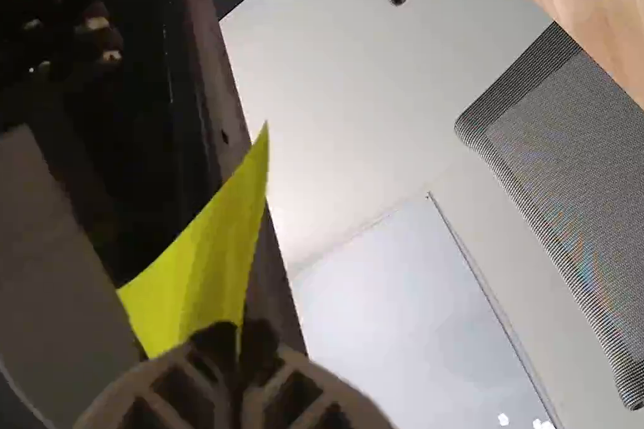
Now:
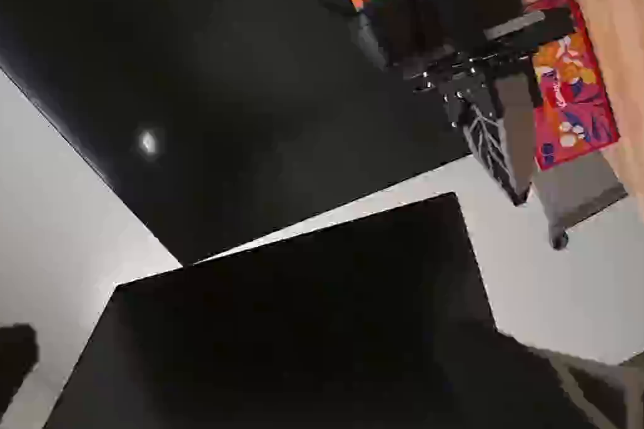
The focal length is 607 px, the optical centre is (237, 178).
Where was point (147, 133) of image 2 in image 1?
out of view
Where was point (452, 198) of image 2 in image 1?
out of view
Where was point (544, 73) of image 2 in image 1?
out of view
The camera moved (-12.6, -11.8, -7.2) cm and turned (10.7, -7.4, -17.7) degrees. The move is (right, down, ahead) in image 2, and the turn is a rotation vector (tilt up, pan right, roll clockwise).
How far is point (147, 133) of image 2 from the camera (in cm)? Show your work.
Match in image 1: out of view, so can't triangulate
Depth by eye: about 163.4 cm
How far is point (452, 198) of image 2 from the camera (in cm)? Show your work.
Match in image 1: out of view, so can't triangulate
Depth by eye: about 49.4 cm
